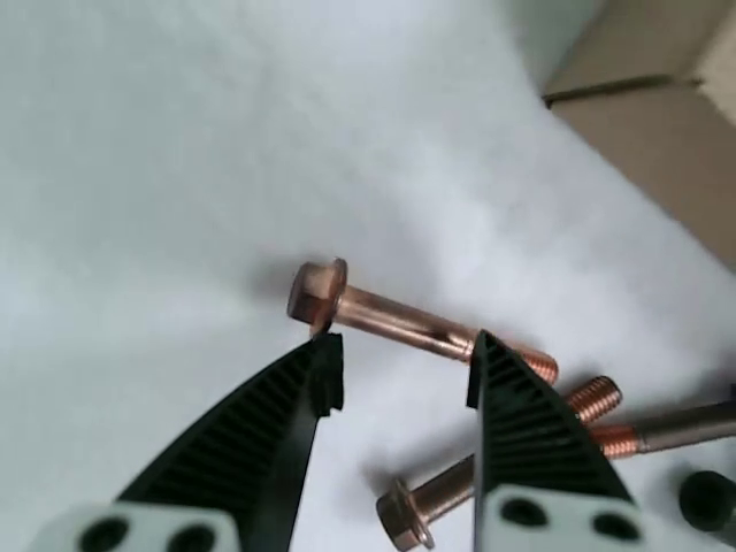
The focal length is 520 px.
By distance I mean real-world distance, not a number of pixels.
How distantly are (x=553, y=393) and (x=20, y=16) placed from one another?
143 millimetres

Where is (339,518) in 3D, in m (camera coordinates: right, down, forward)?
(-0.008, 0.071, 0.153)

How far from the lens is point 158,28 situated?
0.12 meters

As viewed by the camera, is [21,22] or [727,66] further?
[21,22]

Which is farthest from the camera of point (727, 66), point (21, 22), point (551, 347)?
point (551, 347)

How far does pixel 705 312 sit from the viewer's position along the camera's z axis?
148mm

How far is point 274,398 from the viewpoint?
10.6 centimetres

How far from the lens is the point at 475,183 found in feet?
0.44

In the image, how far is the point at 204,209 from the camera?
13.0 cm

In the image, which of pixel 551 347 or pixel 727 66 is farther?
pixel 551 347

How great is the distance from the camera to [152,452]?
14.2 cm

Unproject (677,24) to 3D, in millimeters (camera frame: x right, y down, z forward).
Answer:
(53, -43, 88)

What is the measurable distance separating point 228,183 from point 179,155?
0.042ft

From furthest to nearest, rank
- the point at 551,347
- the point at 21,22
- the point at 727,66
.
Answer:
the point at 551,347 > the point at 21,22 > the point at 727,66

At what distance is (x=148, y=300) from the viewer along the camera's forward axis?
0.13m

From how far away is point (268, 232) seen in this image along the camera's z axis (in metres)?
0.13

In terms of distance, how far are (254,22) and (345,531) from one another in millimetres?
139

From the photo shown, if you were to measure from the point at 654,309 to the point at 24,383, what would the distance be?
0.561ft

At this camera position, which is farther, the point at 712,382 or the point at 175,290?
the point at 712,382

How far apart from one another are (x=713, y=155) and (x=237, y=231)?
0.10 metres

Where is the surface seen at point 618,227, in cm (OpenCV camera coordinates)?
(6.7, -1.3, 14.0)

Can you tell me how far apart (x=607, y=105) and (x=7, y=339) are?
151 mm

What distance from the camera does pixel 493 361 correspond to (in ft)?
0.39
